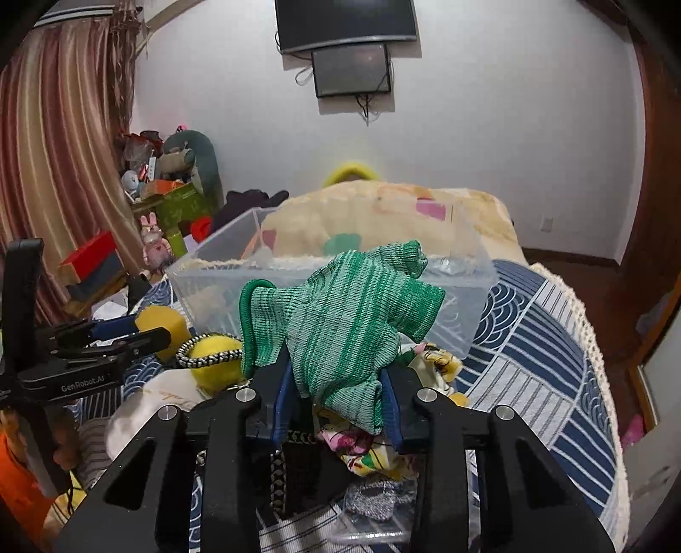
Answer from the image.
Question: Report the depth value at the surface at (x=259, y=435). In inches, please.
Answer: Its depth is about 2.5in.

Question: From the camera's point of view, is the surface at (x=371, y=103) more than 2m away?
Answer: No.

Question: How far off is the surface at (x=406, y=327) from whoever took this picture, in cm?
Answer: The surface at (x=406, y=327) sits about 10.0cm away.

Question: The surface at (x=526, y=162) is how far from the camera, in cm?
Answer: Approximately 108.6cm.

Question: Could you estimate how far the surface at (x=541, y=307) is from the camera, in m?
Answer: 0.174m from the camera.

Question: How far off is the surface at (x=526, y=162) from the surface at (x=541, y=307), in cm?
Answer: Close to 147.9cm.

